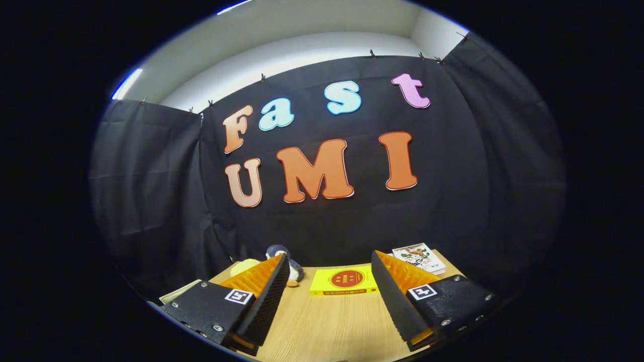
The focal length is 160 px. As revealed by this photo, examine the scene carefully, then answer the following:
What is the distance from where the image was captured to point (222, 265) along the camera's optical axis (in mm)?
917

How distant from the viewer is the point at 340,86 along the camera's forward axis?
775 mm

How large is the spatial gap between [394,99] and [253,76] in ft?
3.55

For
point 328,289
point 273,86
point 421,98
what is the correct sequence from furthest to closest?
point 273,86, point 421,98, point 328,289

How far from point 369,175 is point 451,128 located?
0.58 m

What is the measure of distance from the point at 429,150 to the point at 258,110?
1047 mm

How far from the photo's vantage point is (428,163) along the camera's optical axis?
70.6 cm

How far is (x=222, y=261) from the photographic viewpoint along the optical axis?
931 mm

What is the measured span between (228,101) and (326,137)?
0.94m

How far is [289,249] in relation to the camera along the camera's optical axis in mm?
878

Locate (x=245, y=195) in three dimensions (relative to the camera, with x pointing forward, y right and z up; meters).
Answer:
(0.941, -0.508, -0.055)

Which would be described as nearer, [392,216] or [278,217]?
[392,216]

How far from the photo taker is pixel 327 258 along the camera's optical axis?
828mm

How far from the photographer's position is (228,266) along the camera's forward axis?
95.2 cm

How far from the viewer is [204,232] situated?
2.963 ft

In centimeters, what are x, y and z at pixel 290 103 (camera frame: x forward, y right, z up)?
(84.6, -21.8, 57.1)

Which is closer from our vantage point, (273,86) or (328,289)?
(328,289)

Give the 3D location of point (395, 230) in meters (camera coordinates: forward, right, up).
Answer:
(0.753, 0.340, -0.244)

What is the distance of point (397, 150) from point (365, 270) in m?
0.64

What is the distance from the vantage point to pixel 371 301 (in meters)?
0.41

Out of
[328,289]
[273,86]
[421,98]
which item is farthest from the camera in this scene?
[273,86]

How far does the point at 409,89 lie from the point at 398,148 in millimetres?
445

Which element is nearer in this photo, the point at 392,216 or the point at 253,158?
the point at 392,216
